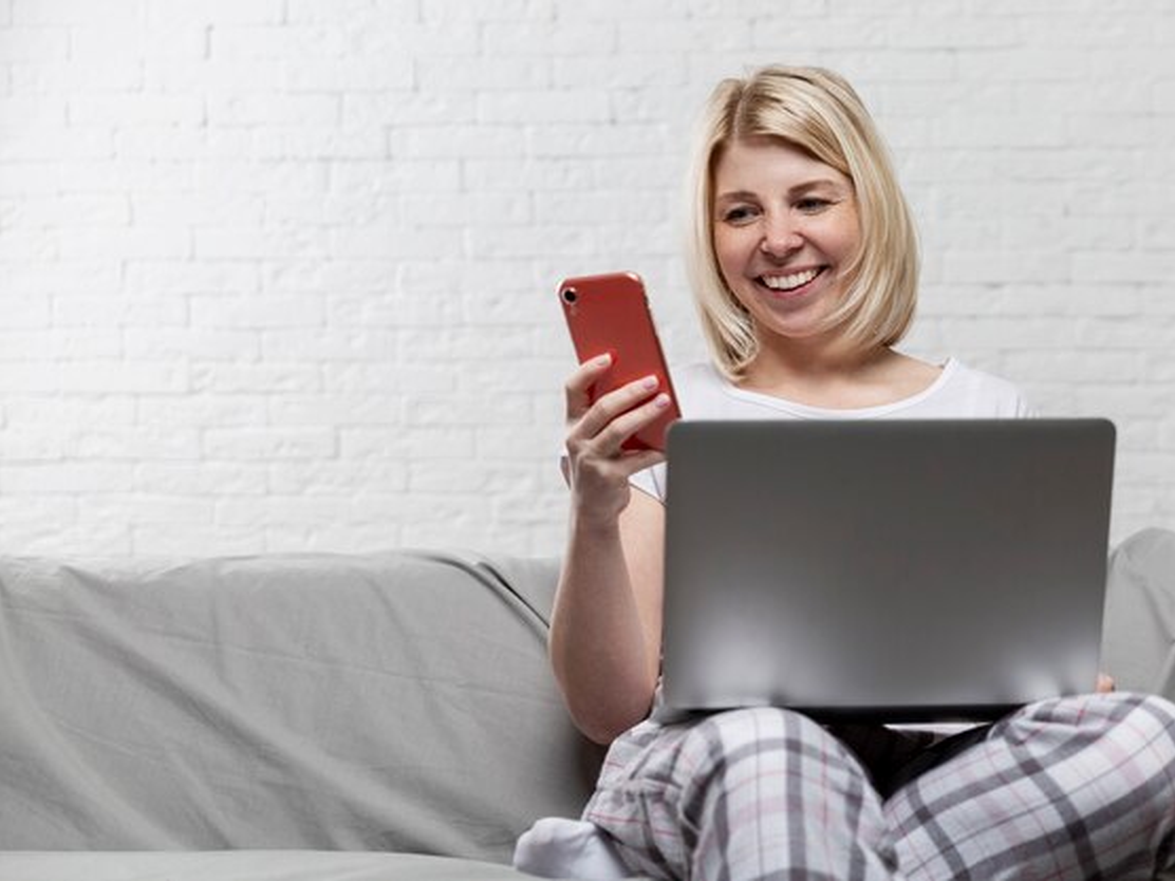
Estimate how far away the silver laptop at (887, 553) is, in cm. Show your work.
Endpoints: (665, 571), (1106, 571)
Physical size ≈ 35.5 cm
Size in the image = 1106 - 665 = 441 px
Focal length ≈ 1710 px
Distance = focal length · physical size / size in the image = 1710 · 35.5 / 441 = 137.7 cm
